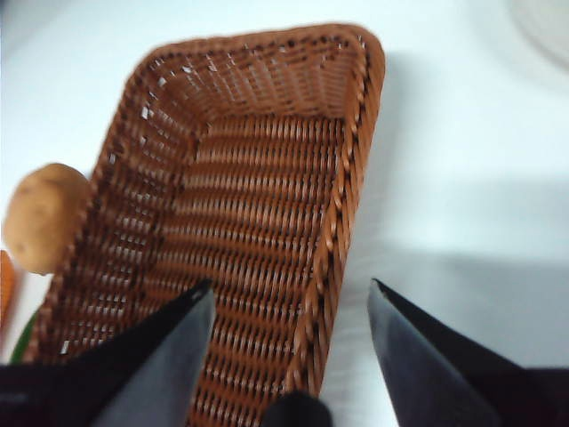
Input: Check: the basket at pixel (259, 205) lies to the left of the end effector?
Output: Yes.
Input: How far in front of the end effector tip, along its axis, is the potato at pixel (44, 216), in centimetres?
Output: 16.4 cm.
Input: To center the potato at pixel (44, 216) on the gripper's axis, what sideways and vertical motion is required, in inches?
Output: Left: 7.0 in and down: 1.4 in.
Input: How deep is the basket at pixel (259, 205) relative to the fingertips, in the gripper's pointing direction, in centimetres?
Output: 15.9 cm.
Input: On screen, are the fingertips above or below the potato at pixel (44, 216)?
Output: Below.
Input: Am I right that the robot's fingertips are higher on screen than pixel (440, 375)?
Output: Yes.
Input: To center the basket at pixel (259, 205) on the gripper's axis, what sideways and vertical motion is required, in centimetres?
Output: Left: 2.3 cm and down: 2.5 cm.
